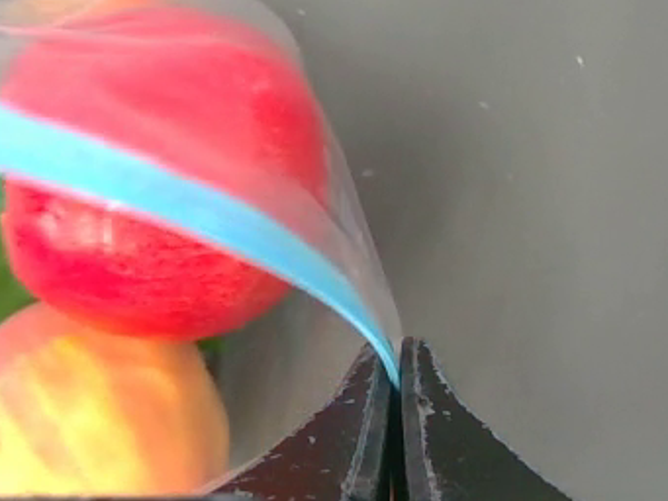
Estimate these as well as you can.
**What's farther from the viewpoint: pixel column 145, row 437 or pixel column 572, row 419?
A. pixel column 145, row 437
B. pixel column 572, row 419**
B.

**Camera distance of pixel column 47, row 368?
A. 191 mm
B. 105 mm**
A.

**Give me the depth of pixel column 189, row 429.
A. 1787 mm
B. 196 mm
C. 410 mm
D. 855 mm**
B.

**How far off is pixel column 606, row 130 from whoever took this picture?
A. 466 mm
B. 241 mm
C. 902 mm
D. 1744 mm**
B.

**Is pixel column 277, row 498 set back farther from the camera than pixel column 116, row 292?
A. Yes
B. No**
B.

